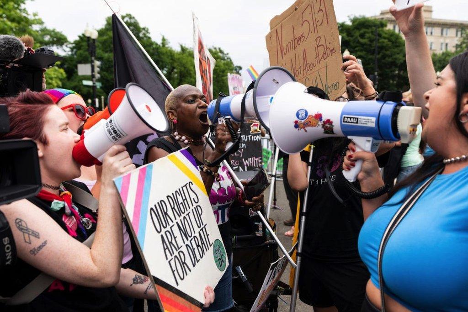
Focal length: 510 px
the pearl necklace at column 189, row 139 z-depth: 235 cm
estimated 3D distance, the point at column 36, row 101 to the pearl necklace at column 189, row 139: 77 cm
closest to lens, the white paper sign at column 174, row 223 or the red sunglasses at column 81, row 110: The white paper sign
the point at column 445, row 249 distance to camera: 157 cm
